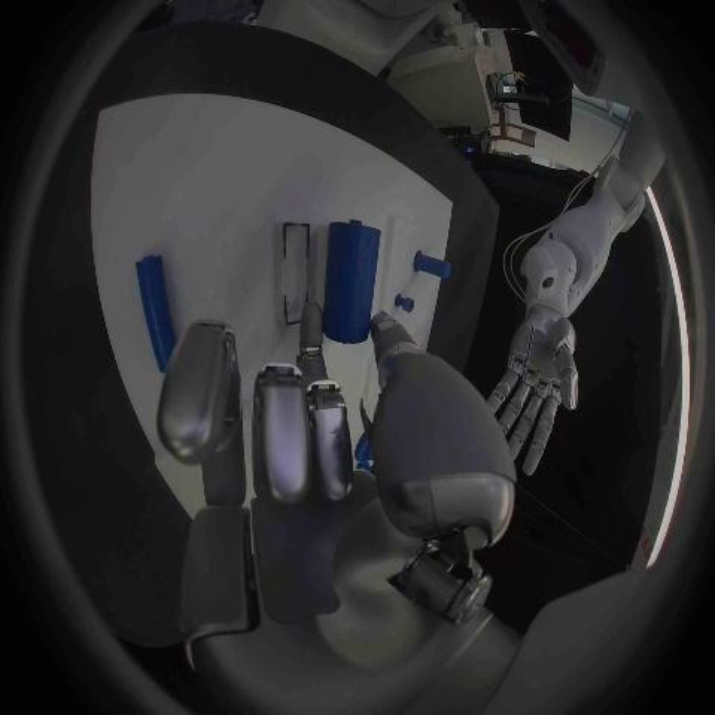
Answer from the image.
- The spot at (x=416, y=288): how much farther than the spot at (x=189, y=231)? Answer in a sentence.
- In this image, the spot at (x=416, y=288) is behind the spot at (x=189, y=231) by roughly 17.1 cm.
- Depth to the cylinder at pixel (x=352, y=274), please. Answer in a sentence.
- In this image, the depth of the cylinder at pixel (x=352, y=274) is roughly 11.7 cm.
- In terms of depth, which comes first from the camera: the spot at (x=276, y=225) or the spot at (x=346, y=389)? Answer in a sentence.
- Of the two, the spot at (x=276, y=225) and the spot at (x=346, y=389), the one nearest the camera is the spot at (x=276, y=225).
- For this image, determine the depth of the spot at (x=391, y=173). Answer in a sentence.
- The distance from the camera to the spot at (x=391, y=173) comes out to 16.3 cm.
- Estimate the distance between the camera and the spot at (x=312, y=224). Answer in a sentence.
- Looking through the camera, the spot at (x=312, y=224) is about 12.9 cm away.
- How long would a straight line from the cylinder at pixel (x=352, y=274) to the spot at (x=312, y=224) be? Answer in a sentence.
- Measured point to point, the cylinder at pixel (x=352, y=274) and the spot at (x=312, y=224) are 4.8 cm apart.
